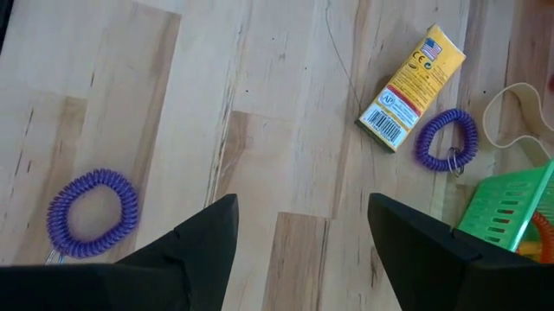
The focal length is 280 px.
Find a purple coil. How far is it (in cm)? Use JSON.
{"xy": [70, 246], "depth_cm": 16.3}
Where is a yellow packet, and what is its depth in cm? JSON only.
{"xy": [387, 120], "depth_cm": 20.1}
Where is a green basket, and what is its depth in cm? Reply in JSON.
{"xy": [514, 193], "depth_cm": 18.9}
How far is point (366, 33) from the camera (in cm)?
21.4
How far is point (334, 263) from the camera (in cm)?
20.2
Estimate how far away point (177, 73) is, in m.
0.185
